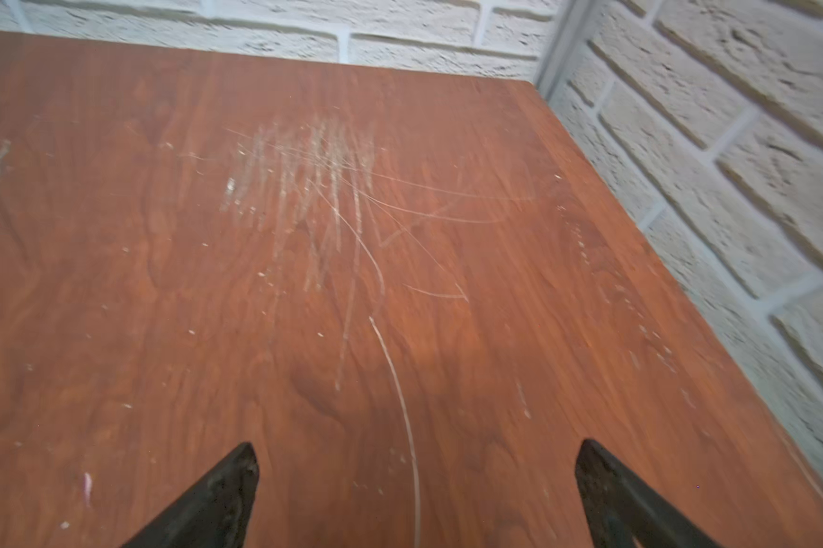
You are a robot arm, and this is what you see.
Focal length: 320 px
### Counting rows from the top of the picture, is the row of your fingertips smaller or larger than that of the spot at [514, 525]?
Smaller

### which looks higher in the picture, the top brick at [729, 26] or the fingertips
The top brick at [729, 26]

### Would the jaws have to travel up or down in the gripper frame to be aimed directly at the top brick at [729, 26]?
Up

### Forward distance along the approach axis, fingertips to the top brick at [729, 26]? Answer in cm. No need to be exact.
Approx. 27 cm

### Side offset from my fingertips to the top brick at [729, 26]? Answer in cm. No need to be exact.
Right by 26 cm

